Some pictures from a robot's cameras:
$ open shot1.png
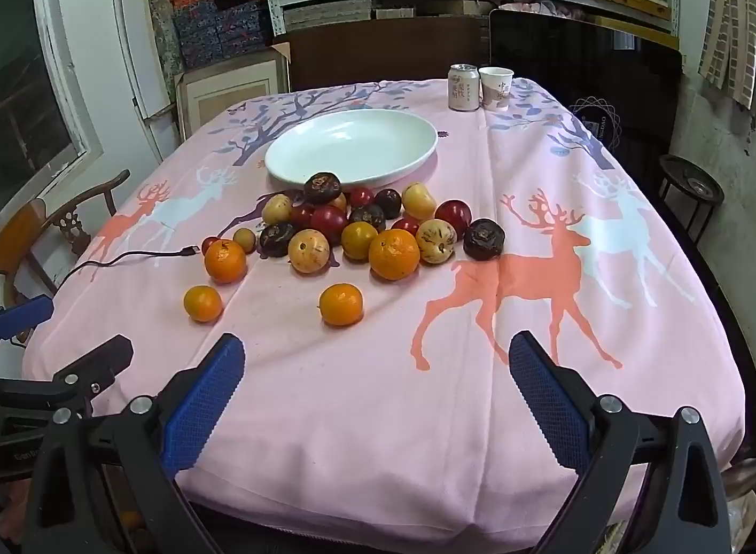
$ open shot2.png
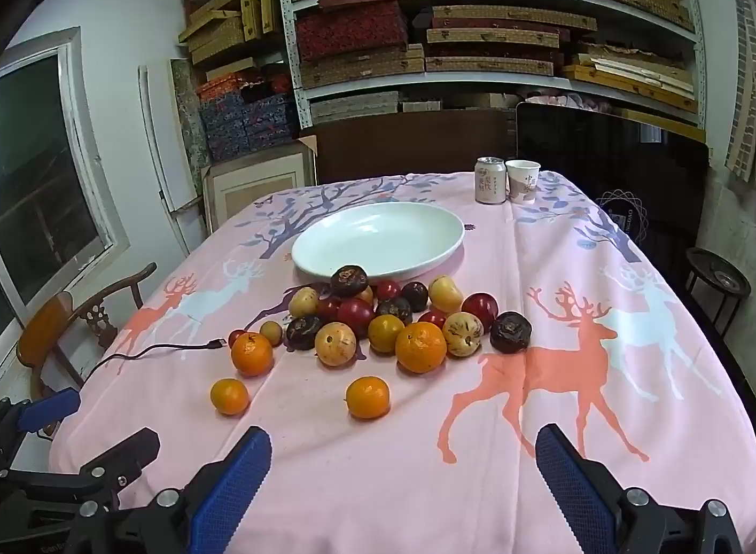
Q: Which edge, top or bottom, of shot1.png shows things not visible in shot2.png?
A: bottom
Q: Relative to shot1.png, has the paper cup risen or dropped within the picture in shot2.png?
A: dropped
